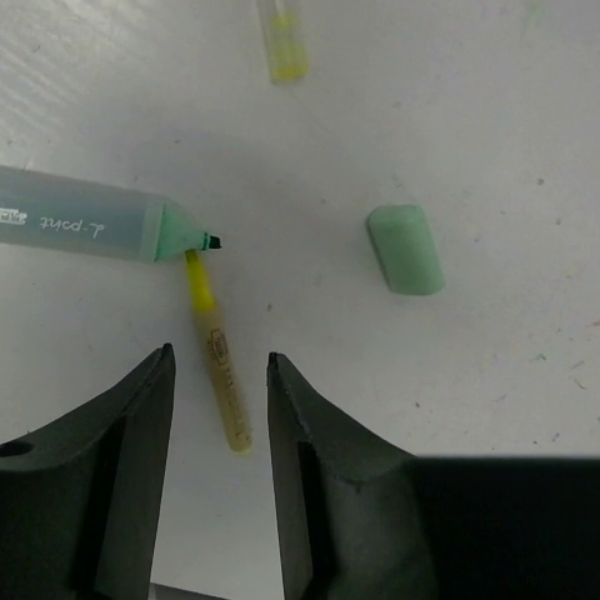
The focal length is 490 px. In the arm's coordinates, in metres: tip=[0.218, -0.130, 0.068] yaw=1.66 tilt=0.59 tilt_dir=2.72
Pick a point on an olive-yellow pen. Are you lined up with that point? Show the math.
Olive-yellow pen: at (208, 313)
Spot straight below the gripper: (182, 293)
Offset right in the picture ≈ 0.010 m
Offset up in the picture ≈ -0.009 m
Picture right, in the arm's axes = (cos(yaw), sin(yaw)) = (cos(1.66), sin(1.66)) = (-0.089, 0.996)
Picture up, in the arm's axes = (-sin(yaw), cos(yaw)) = (-0.996, -0.089)
Move = offset right × picture right + offset up × picture up = 0.010 × (-0.089, 0.996) + (-0.009) × (-0.996, -0.089) = (0.008, 0.011) m
New position = tip + move = (0.218, -0.130) + (0.008, 0.011) = (0.226, -0.119) m
Distance to move = √(0.008² + 0.011²) = 0.014 m
Lined up (within 0.02 m)? 0.014 < 0.02, so yes
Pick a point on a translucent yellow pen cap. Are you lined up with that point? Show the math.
Translucent yellow pen cap: at (285, 49)
Spot straight below the gripper: (182, 293)
Offset right in the picture ≈ 0.040 m
Offset up in the picture ≈ 0.093 m
Picture right, in the arm's axes = (cos(yaw), sin(yaw)) = (cos(1.66), sin(1.66)) = (-0.089, 0.996)
Picture up, in the arm's axes = (-sin(yaw), cos(yaw)) = (-0.996, -0.089)
Move = offset right × picture right + offset up × picture up = 0.040 × (-0.089, 0.996) + 0.093 × (-0.996, -0.089) = (-0.096, 0.032) m
New position = tip + move = (0.218, -0.130) + (-0.096, 0.032) = (0.122, -0.098) m
Distance to move = √((-0.096)² + 0.032²) = 0.101 m
Lined up (within 0.02 m)? 0.101 ≥ 0.02, so no
